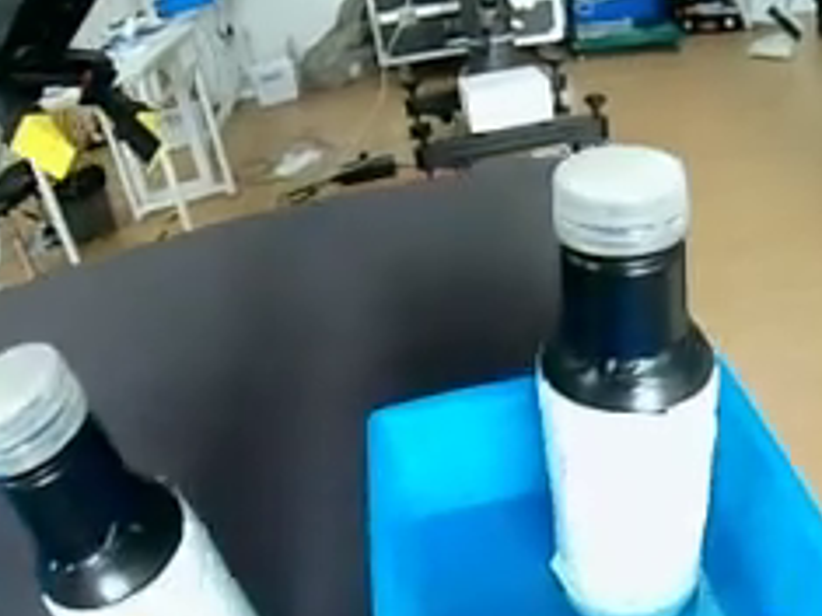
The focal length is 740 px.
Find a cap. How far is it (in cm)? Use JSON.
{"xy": [617, 197], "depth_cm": 20.0}
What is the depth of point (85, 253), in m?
2.455
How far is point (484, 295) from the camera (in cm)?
54.1
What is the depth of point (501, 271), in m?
0.565
